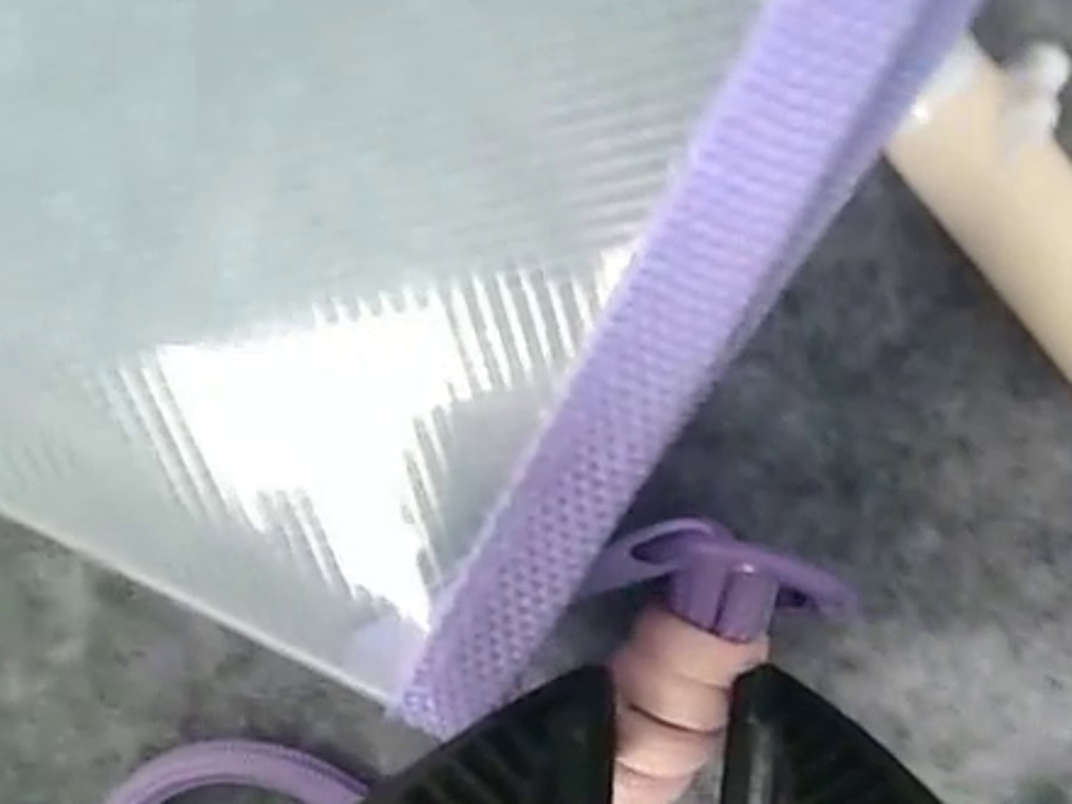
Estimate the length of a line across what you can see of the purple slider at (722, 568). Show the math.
True size: about 1.1 cm
Endpoints: (704, 628), (733, 535)
Size in pixels = sqrt((733 - 704)^2 + (628 - 535)^2) = 97 px
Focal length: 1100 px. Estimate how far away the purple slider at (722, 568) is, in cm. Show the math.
Distance = focal length * true size / size in pixels = 1100 * 1.1 / 97 = 12.5 cm
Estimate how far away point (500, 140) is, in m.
0.113
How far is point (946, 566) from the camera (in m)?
0.124
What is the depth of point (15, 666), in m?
0.137
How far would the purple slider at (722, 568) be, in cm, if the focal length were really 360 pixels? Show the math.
Distance = focal length * true size / size in pixels = 360 * 1.1 / 97 = 4.1 cm
